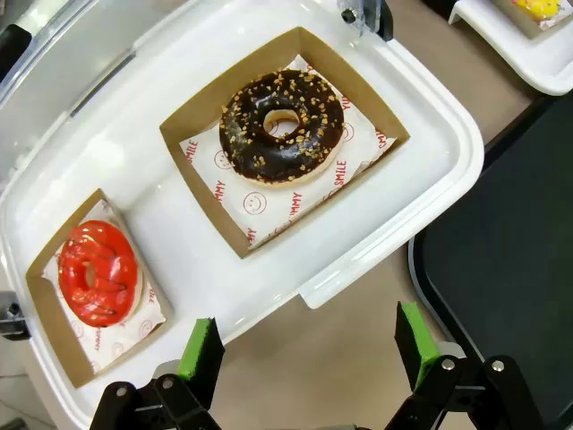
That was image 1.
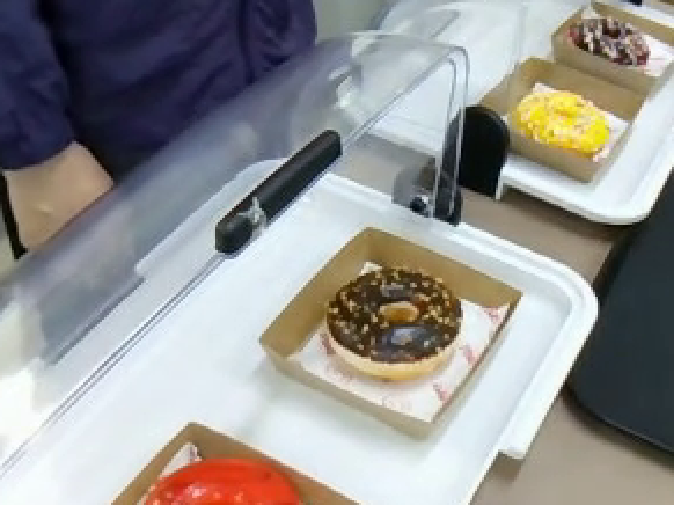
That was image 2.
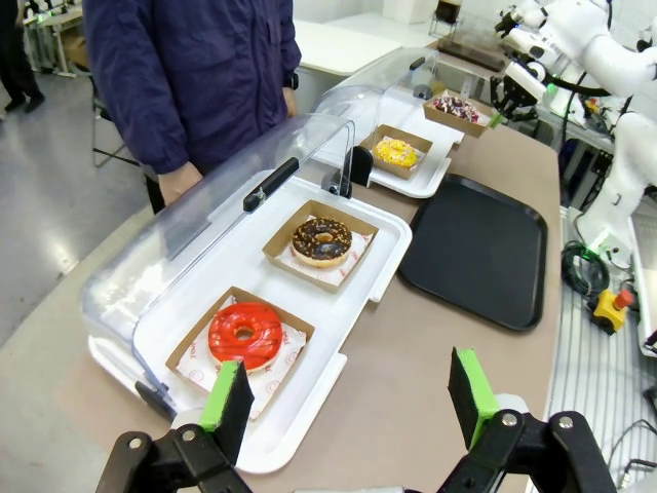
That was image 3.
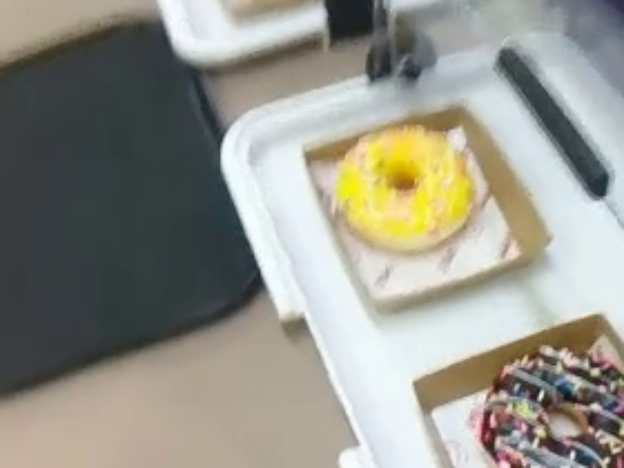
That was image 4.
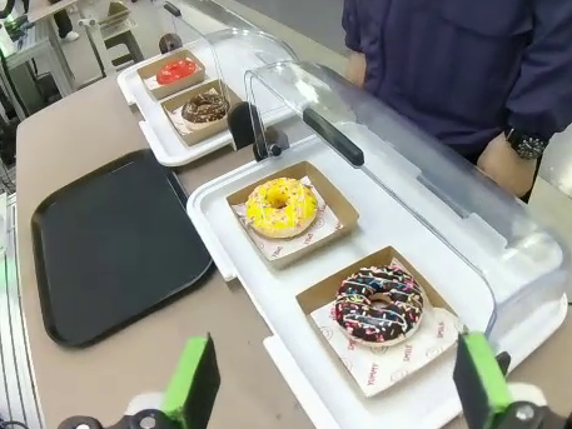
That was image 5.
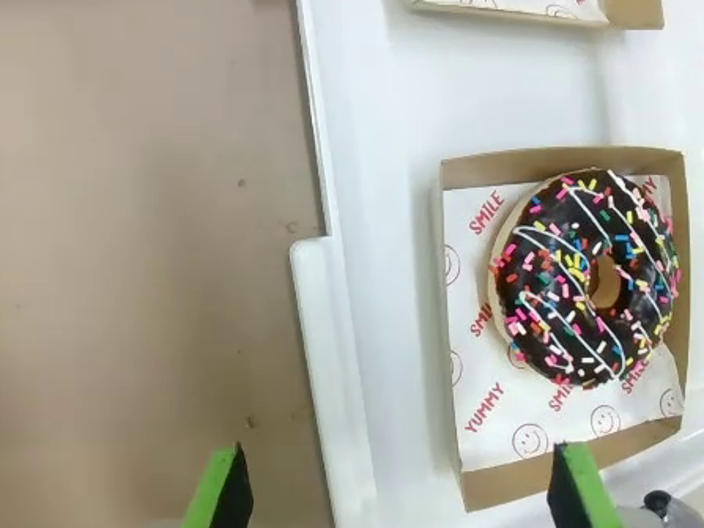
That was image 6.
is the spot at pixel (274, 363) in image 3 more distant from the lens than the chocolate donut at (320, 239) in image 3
Nope.
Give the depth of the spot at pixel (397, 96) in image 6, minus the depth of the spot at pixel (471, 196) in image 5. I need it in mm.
-135
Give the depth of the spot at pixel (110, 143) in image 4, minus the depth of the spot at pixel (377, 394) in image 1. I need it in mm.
417
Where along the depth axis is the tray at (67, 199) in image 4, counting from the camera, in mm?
607
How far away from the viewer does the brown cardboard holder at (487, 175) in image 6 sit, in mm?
221
